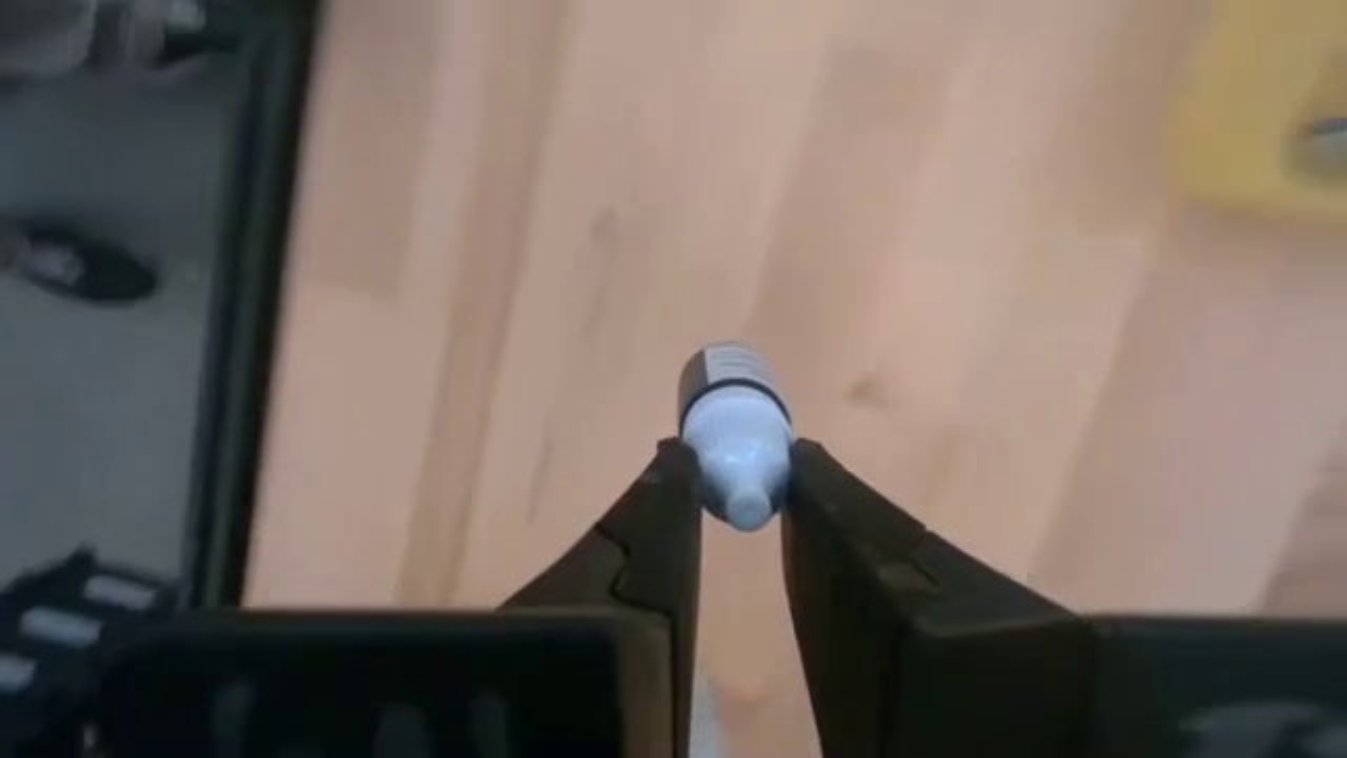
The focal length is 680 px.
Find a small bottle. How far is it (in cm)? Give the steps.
Pixel: (735, 439)
Endpoints: (693, 452), (791, 417)
Apparent size = sqrt((791 - 693)^2 + (452 - 417)^2) = 104 px
Physical size ≈ 1.6 cm
Distance = focal length * physical size / apparent size = 680 * 1.6 / 104 = 10.5 cm
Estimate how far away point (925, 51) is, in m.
0.247
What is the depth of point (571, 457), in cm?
28.0
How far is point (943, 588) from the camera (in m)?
0.062
